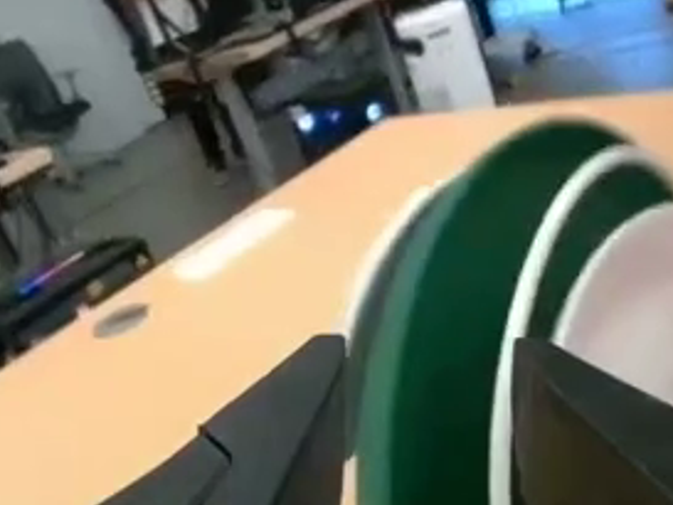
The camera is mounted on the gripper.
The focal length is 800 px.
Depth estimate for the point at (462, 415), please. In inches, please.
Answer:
9 inches
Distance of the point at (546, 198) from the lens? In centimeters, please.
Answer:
28 centimeters
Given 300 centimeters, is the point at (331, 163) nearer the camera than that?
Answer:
yes
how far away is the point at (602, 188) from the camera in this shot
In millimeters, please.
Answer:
280 millimeters
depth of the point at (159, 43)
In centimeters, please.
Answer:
356 centimeters
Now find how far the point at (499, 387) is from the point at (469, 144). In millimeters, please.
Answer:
955 millimeters
